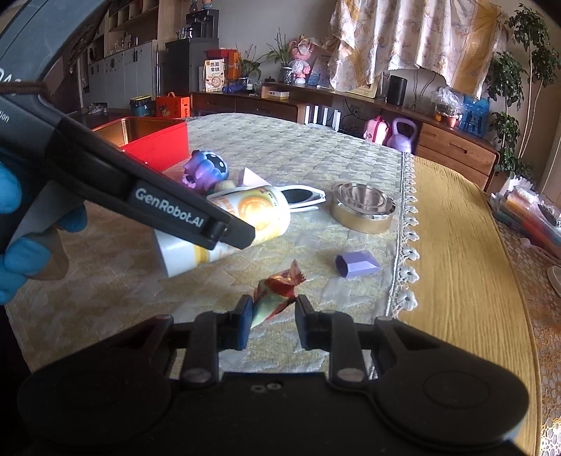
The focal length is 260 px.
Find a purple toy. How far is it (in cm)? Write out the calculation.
Pixel: (351, 265)
Edge pixels: (355, 251), (360, 275)
Span in the image = sqrt((360 - 355)^2 + (275 - 251)^2) = 25 px
True span ≈ 2.1 cm
Distance from the camera = focal length * true span / span in the image = 260 * 2.1 / 25 = 21.8 cm
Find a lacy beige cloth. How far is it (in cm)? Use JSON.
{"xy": [114, 287], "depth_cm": 18.4}
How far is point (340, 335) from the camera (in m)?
0.078
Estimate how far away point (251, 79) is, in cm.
204.6
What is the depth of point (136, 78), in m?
2.465
